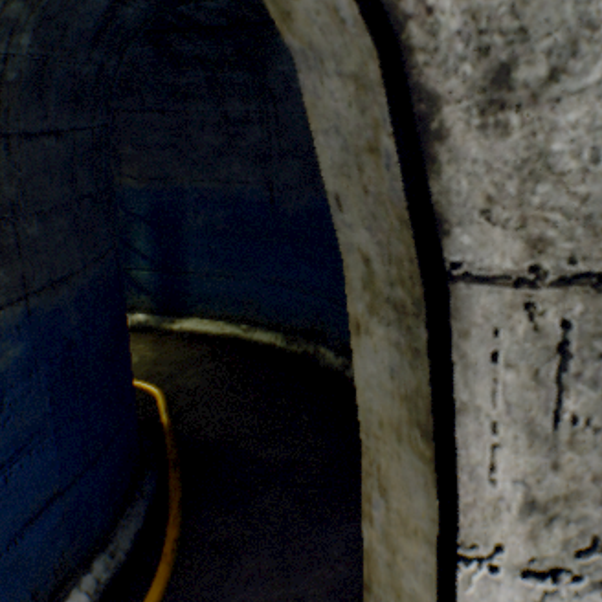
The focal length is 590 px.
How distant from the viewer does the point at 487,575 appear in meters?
0.67

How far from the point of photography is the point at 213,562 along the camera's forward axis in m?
3.46

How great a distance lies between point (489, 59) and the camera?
1.41ft

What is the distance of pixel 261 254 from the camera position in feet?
19.1

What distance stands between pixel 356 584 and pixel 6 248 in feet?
7.51

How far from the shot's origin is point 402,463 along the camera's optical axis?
678 millimetres

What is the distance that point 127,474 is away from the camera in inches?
148

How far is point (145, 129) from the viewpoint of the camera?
5.95m

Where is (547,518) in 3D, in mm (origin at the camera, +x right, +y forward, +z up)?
(258, 612, -221)

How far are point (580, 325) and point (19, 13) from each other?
7.85 feet

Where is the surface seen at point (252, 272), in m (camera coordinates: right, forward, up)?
(-0.43, 5.96, 0.32)

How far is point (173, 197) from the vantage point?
6.10m

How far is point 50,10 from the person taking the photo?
2.33 m

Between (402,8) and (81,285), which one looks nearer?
(402,8)

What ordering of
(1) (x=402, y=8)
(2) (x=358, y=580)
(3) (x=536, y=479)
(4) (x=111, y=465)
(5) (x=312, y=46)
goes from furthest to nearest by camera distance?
(4) (x=111, y=465), (2) (x=358, y=580), (3) (x=536, y=479), (5) (x=312, y=46), (1) (x=402, y=8)

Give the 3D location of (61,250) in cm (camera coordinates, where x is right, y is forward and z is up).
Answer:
(-106, 290, 26)

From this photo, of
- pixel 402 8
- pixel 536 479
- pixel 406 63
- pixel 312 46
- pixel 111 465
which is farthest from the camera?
pixel 111 465

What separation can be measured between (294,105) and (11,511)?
3.54 meters

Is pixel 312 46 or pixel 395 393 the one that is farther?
pixel 395 393

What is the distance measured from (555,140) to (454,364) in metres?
0.25

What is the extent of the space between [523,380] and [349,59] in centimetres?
35

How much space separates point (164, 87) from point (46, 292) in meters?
3.48
